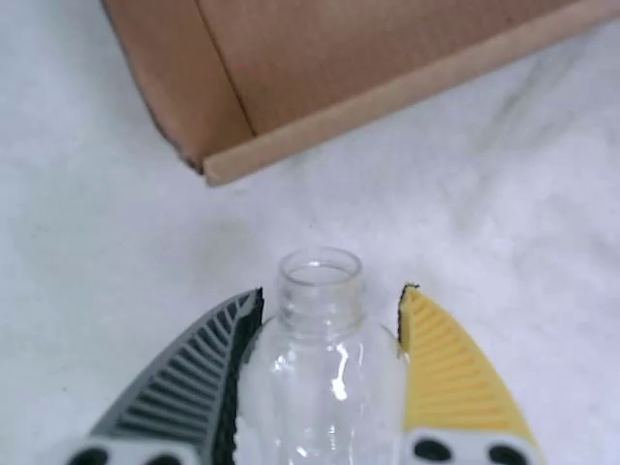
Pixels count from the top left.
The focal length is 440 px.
> Looking at this photo, what's the depth of the bottle located at (320,387)?
10 cm
> So how far away from us is the white tabletop located at (542,242) in this picture?
13 cm
> Depth to the point at (58,201), please.
14 cm
